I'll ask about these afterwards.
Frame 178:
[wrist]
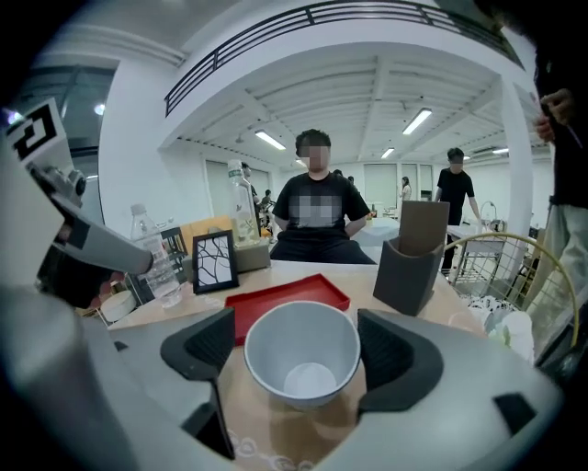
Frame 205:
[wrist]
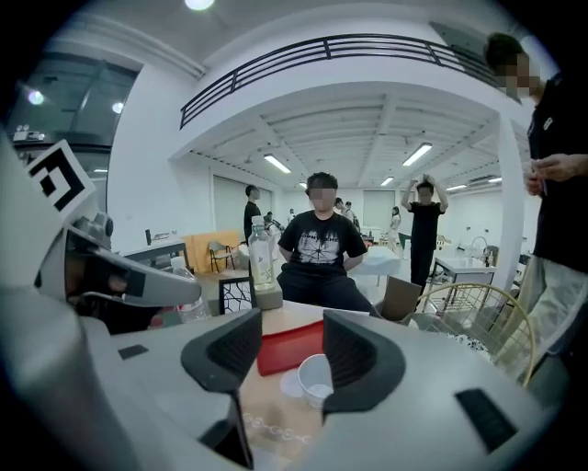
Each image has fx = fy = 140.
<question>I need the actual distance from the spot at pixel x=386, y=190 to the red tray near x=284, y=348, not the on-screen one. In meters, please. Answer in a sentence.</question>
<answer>Measured in 3D, the distance from the spot at pixel x=386, y=190 to the red tray near x=284, y=348 is 5.99 m.</answer>
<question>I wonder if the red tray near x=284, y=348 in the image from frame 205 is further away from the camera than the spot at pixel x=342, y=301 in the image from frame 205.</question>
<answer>No</answer>
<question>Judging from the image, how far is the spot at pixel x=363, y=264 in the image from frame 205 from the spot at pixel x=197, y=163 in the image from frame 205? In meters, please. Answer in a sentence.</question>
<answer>The distance separating the spot at pixel x=363, y=264 in the image from frame 205 and the spot at pixel x=197, y=163 in the image from frame 205 is roughly 3.86 m.</answer>
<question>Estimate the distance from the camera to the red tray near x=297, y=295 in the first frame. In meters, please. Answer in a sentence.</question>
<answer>In camera coordinates, the red tray near x=297, y=295 in the first frame has a depth of 0.24 m.</answer>
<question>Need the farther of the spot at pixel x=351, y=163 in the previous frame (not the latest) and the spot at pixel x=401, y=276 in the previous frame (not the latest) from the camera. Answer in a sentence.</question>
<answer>Of the spot at pixel x=351, y=163 in the previous frame (not the latest) and the spot at pixel x=401, y=276 in the previous frame (not the latest), the more distant from the viewpoint is the spot at pixel x=351, y=163 in the previous frame (not the latest).</answer>
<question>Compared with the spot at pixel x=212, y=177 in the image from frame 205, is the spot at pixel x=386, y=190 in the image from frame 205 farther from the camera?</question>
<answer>Yes</answer>
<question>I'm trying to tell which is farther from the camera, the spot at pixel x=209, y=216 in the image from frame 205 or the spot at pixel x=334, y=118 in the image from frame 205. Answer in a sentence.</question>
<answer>For the spot at pixel x=209, y=216 in the image from frame 205 versus the spot at pixel x=334, y=118 in the image from frame 205, the deeper object is the spot at pixel x=209, y=216 in the image from frame 205.</answer>
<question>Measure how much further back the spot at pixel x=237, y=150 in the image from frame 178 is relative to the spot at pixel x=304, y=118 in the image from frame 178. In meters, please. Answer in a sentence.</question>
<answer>Along the optical axis, the spot at pixel x=237, y=150 in the image from frame 178 is offset behind the spot at pixel x=304, y=118 in the image from frame 178 by 1.14 m.</answer>
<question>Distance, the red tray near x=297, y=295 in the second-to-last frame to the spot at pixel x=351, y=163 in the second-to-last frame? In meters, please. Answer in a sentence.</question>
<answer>The Euclidean distance from the red tray near x=297, y=295 in the second-to-last frame to the spot at pixel x=351, y=163 in the second-to-last frame measures 5.82 m.</answer>
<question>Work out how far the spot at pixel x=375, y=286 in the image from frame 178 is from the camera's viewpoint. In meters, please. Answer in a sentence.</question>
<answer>Along the camera's viewing axis, the spot at pixel x=375, y=286 in the image from frame 178 is 0.21 m out.</answer>
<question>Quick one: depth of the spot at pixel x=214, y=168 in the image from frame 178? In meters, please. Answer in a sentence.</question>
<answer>The range from the camera to the spot at pixel x=214, y=168 in the image from frame 178 is 3.07 m.</answer>
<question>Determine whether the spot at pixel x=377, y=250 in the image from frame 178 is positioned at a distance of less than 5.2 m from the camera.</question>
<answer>Yes</answer>
